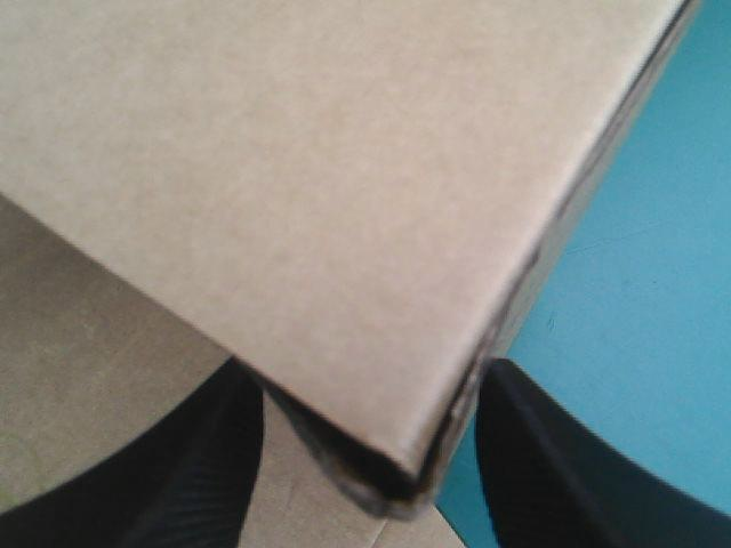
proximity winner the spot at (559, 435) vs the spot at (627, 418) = spot at (559, 435)
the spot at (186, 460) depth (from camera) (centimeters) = 7.8
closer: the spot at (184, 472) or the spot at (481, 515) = spot at (184, 472)
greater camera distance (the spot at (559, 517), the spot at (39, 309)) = spot at (39, 309)
